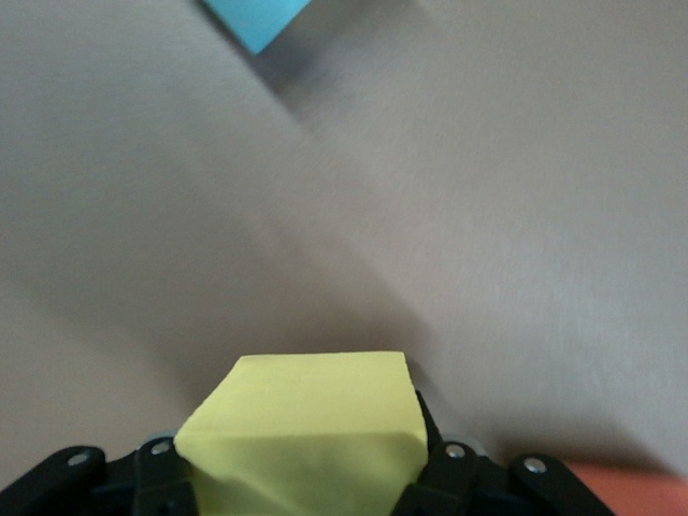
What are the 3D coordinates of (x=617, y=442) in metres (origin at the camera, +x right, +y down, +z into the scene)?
(0.109, 0.073, 0.167)

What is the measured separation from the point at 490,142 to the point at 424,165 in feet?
0.086

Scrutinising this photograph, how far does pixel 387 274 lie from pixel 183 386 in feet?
0.333

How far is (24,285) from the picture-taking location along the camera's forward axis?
182 mm

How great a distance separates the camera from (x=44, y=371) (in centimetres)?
18.6

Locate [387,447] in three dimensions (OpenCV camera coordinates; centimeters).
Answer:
(1.0, 4.7, 10.4)

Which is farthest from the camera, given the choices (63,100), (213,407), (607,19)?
(63,100)

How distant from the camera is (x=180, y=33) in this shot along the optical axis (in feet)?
0.531

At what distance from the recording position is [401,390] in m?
0.127

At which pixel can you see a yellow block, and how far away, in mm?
(306, 431), 105 mm

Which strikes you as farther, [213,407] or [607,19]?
[607,19]

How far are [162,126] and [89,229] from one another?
55mm

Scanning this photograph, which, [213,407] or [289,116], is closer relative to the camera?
[213,407]

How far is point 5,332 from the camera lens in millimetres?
186

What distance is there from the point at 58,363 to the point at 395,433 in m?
0.163

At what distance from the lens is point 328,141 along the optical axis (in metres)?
0.162

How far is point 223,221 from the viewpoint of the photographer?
17.0cm

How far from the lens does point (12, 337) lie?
186 millimetres
